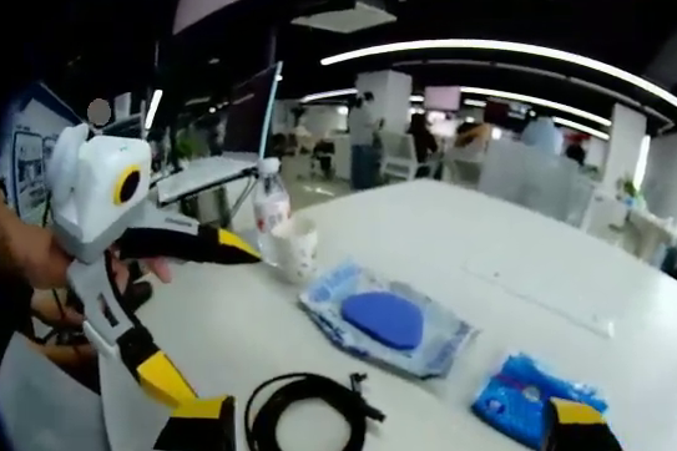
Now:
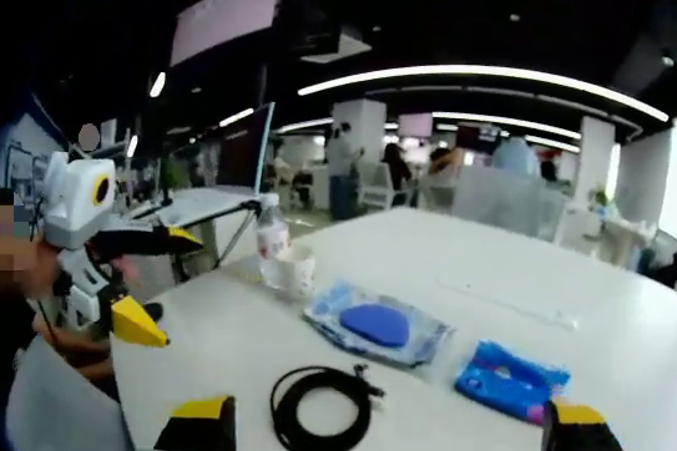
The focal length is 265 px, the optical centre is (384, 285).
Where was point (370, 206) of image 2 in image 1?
[393, 177]
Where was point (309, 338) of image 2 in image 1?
[304, 331]
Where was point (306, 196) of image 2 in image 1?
[327, 165]
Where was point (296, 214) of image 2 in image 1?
[316, 183]
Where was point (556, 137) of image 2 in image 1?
[586, 122]
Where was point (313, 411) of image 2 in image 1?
[296, 430]
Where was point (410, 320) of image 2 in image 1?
[425, 316]
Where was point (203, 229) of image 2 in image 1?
[217, 198]
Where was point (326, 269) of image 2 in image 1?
[332, 246]
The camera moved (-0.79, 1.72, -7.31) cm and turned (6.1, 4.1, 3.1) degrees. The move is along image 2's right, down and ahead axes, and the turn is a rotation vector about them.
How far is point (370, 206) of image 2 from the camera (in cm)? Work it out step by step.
Match in image 1: (393, 177)
Lens distortion: too large to triangulate
Estimated depth ≈ 308.7 cm
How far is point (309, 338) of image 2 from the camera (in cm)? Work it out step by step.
Match in image 1: (304, 331)
Lens distortion: small
With the camera's turn undone = (304, 331) rotated by (-6.1, -4.1, -3.1) degrees = (284, 367)
Disparity in y = 367 − 338 = 29 px
Pixels from centre = 367 − 285 = 82 px
Depth = (focal length × move down − pixels from centre × move ahead) / disparity = (265 × 1.72 − 82 × (-7.31)) / 29 = (455.8 − (-599.42)) / 29 = 1055.22 / 29 = 36.4 cm
